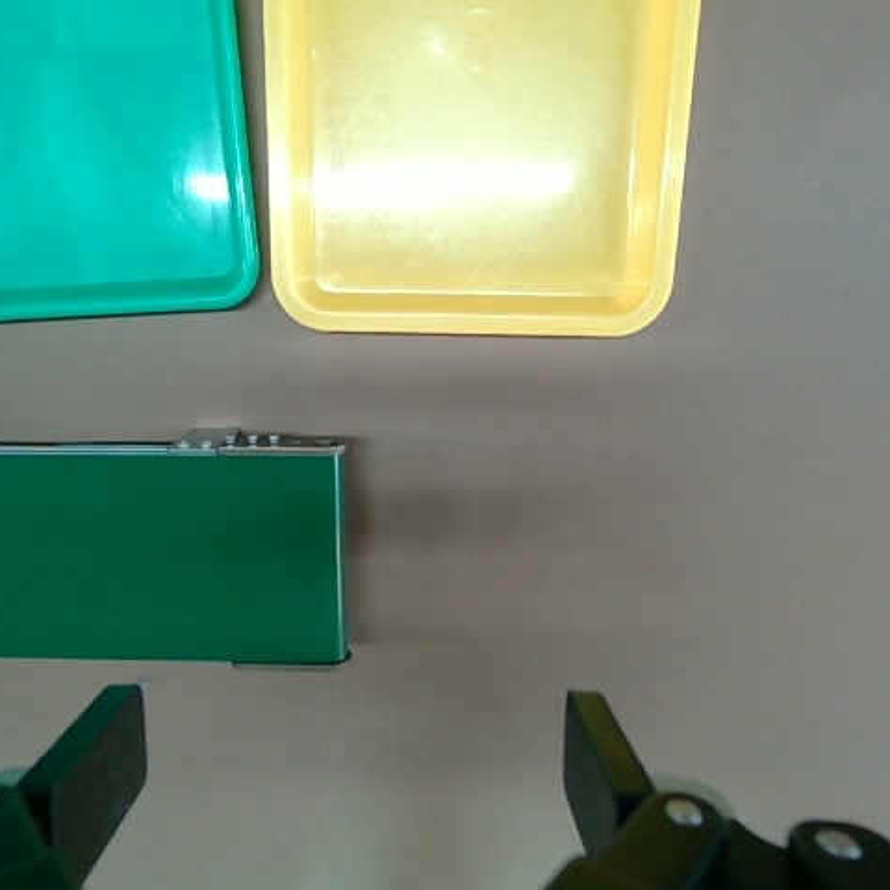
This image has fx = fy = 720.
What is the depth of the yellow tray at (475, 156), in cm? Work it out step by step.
Physical span: about 26.4 cm
Edges: (271, 167), (683, 167)
Span in the image = 683 - 271 = 412 px
Distance from the camera = focal length * physical span / span in the image = 720 * 26.4 / 412 = 46.1 cm
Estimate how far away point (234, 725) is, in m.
0.594
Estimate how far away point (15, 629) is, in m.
0.498
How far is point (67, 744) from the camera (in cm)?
12.4
